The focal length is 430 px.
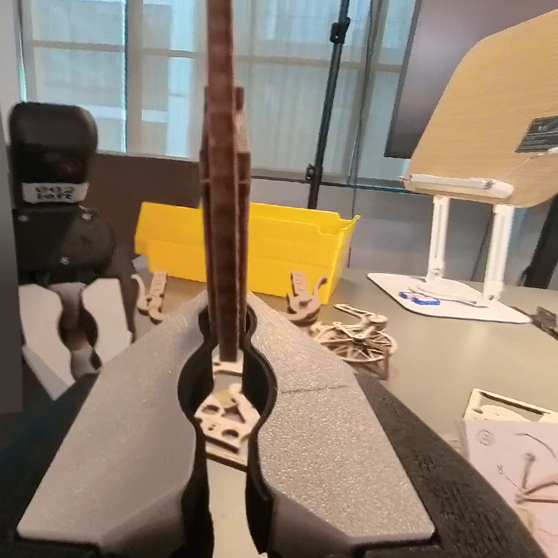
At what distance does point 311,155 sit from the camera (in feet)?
9.864

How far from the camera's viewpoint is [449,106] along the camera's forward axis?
2.528ft

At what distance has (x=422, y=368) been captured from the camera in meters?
0.422

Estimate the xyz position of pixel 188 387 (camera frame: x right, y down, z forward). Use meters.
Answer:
(-0.020, 0.025, 0.093)

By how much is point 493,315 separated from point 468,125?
11.07 inches

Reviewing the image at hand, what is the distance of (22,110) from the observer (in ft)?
0.720

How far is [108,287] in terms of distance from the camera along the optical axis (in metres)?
0.277

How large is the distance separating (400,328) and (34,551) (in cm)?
50.6

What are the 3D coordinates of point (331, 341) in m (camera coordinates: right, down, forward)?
(0.047, 0.063, 0.418)

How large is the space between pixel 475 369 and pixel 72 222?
1.252 ft

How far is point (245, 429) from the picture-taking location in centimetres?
27.1

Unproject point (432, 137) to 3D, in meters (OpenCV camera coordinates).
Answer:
(0.243, -0.221, 0.781)

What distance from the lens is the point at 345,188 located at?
3026 millimetres

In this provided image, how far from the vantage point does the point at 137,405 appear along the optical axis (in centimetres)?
8.3

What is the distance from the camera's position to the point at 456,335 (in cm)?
52.7
